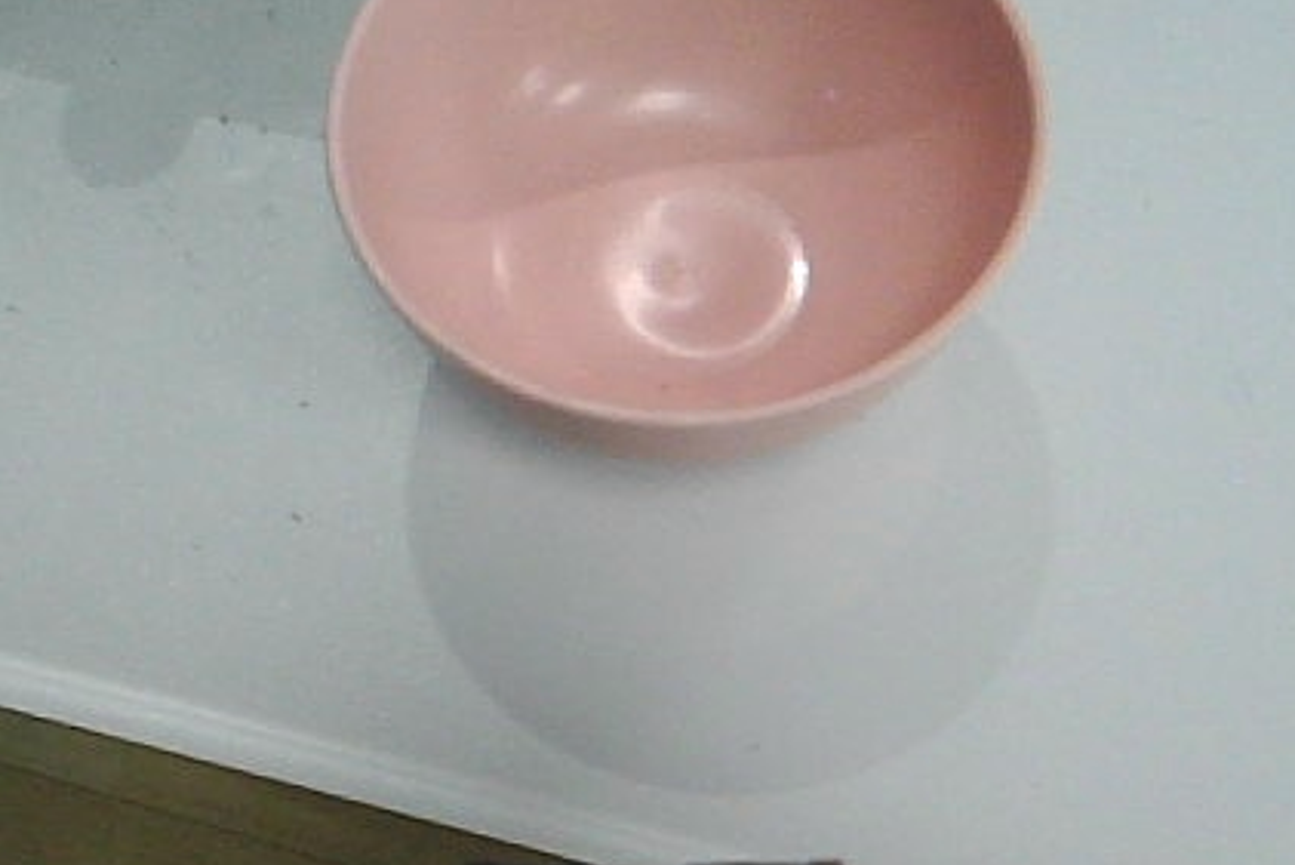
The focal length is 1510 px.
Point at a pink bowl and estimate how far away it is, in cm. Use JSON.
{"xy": [687, 130], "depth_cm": 35.1}
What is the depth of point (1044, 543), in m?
0.31
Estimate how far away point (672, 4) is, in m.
0.33
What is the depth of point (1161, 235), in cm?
33.9
